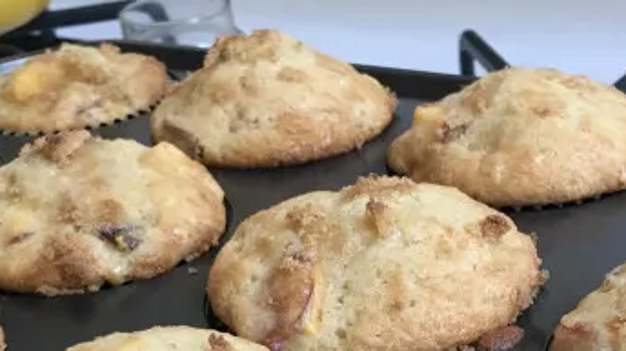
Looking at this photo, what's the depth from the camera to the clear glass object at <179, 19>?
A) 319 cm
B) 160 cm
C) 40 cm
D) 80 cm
D)
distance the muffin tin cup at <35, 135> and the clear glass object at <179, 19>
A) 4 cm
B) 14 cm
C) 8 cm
B)
